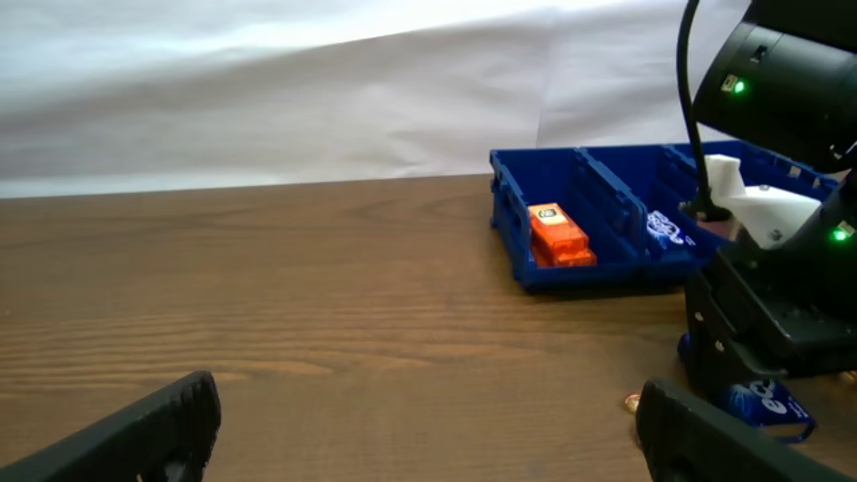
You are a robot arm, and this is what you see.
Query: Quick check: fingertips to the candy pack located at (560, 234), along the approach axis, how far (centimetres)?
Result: 29.5
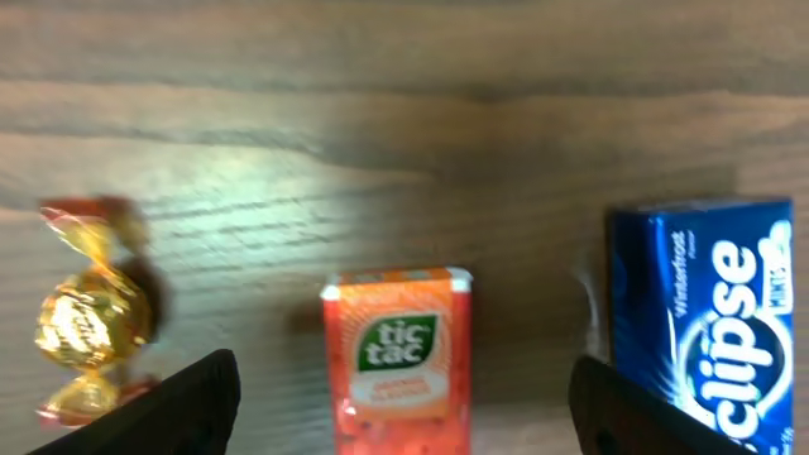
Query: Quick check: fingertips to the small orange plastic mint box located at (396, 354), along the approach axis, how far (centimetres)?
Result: 1.0
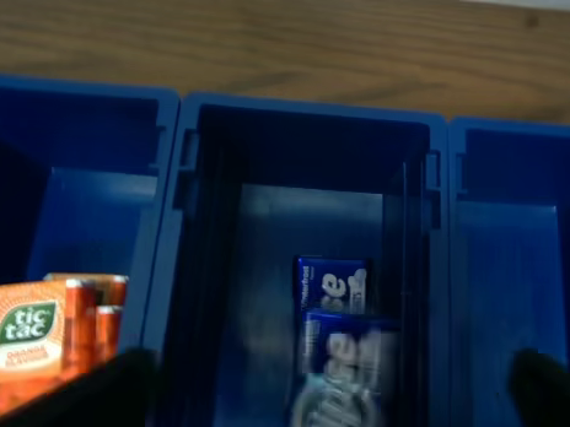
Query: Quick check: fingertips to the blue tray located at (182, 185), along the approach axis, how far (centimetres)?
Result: 5.9
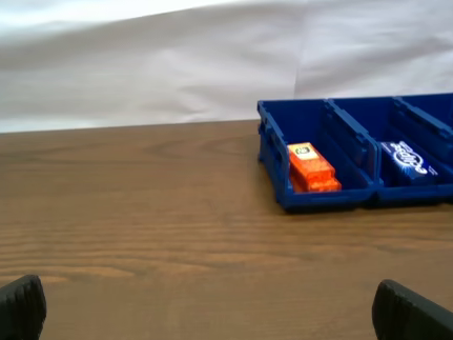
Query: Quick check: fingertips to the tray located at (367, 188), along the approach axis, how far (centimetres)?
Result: 26.0
